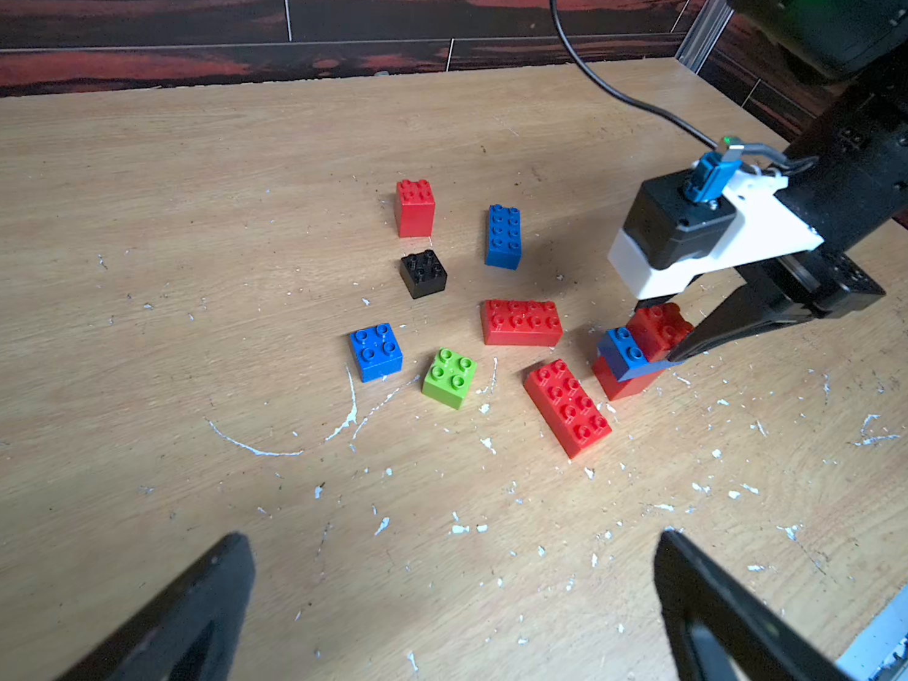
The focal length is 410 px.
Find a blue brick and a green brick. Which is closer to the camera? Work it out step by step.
Blue brick: pixel (505, 245), depth ~ 39.1 cm
Green brick: pixel (451, 370), depth ~ 30.7 cm
Comparison: 30.7 < 39.1
Closer: green brick
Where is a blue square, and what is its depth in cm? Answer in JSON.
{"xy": [619, 350], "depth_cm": 29.4}
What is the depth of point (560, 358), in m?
0.32
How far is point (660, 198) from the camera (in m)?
0.17
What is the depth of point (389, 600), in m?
0.24
